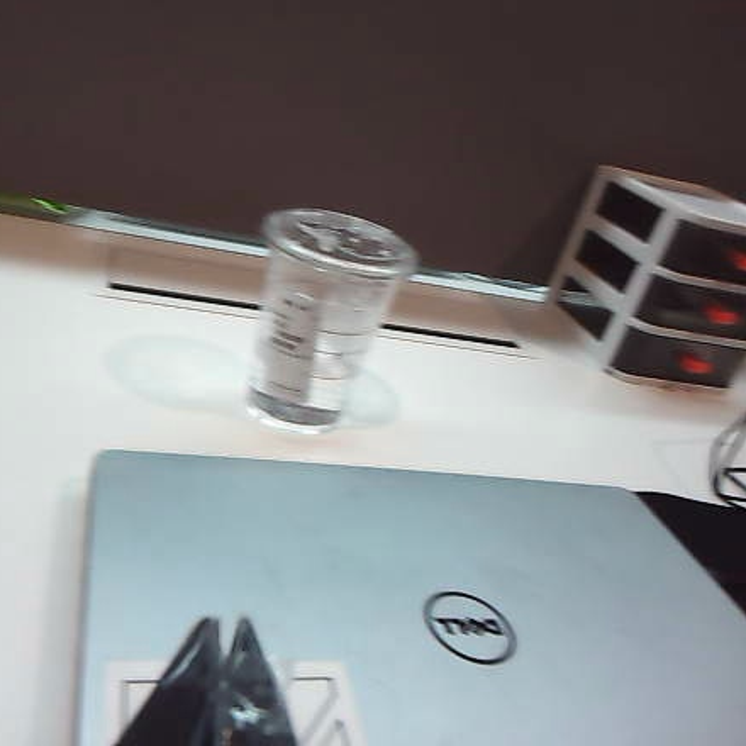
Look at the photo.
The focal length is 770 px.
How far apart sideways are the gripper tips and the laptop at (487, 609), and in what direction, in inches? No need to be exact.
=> About 4 inches right.
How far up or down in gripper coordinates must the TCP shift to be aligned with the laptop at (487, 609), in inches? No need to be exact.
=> Move the gripper 8 inches down.
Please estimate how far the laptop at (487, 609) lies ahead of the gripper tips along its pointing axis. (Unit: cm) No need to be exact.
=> Approx. 18 centimetres.
